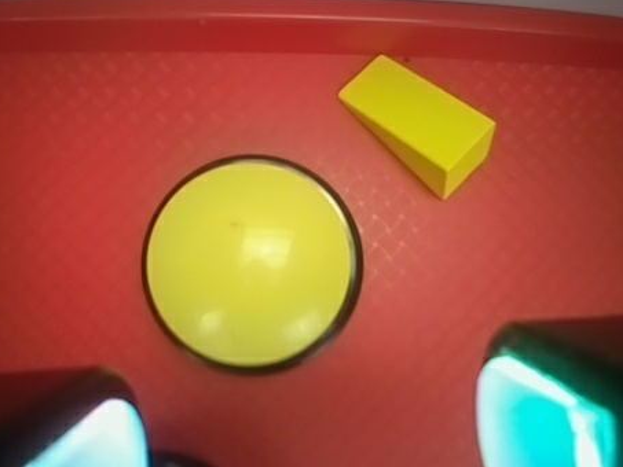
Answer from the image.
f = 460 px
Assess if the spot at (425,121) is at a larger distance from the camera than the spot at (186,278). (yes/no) yes
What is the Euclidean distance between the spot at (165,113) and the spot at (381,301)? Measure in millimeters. 123mm
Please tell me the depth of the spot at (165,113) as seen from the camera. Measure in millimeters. 195mm
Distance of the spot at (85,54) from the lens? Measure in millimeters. 195mm
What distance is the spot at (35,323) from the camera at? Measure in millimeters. 185mm
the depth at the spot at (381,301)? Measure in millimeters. 194mm
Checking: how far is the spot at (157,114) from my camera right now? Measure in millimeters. 194mm
